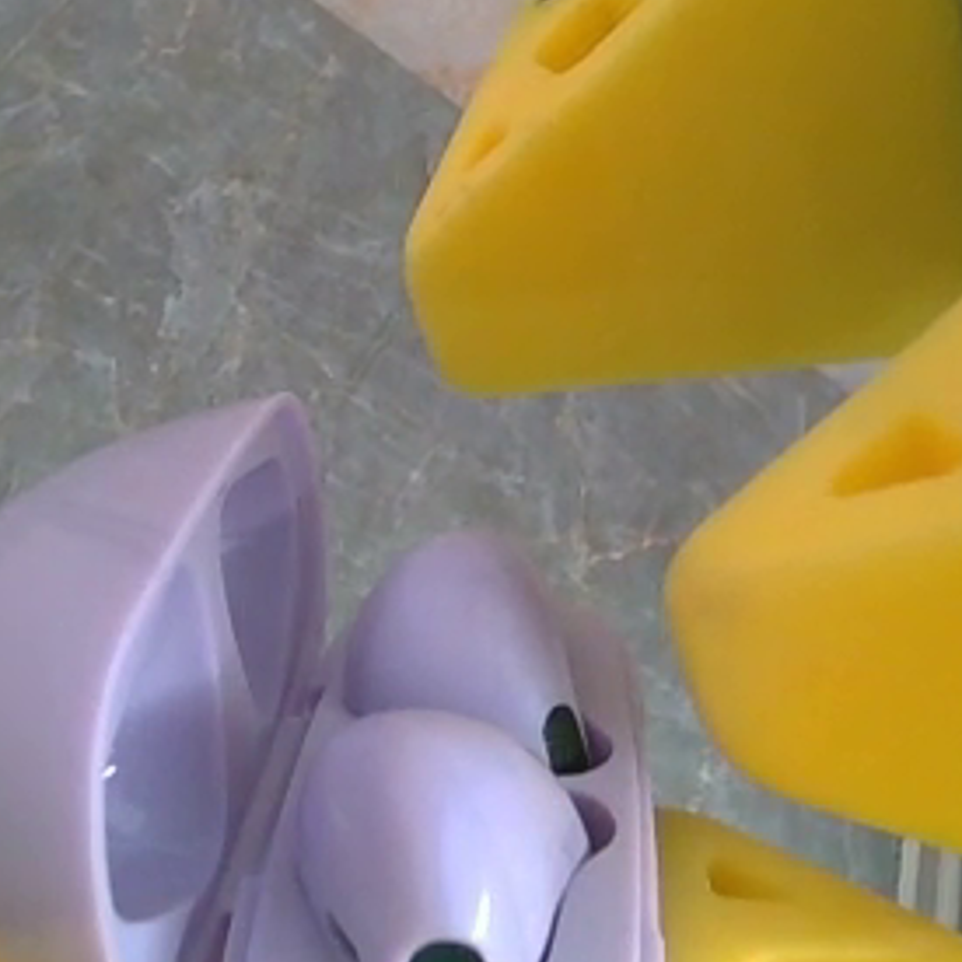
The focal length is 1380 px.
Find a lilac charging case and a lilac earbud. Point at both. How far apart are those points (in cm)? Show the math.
Lilac charging case: pixel (117, 673), depth ~ 5.9 cm
Lilac earbud: pixel (435, 841), depth ~ 6.0 cm
Difference in the image plane ~ 1.6 cm
Depth difference = 6.0 - 5.9 = 0.1 cm
Total distance = sqrt(difference in the image plane**2 + depth difference**2) = sqrt(1.6**2 + 0.1**2) = 1.6 cm
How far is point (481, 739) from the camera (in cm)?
6.6
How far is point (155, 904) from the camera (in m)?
0.063
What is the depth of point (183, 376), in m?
0.413
